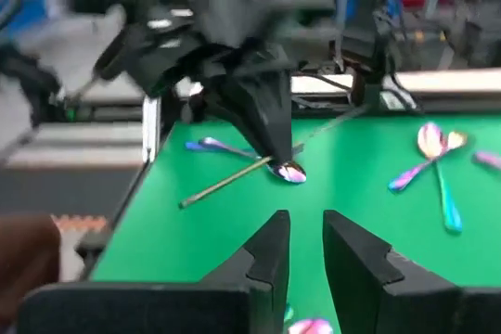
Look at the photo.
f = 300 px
How far is the spoon at <289, 172> beyond where the jaws currently end, along the gripper axis?
=> The forward distance from the fingertips along the approach axis to the spoon at <289, 172> is 30.3 centimetres.
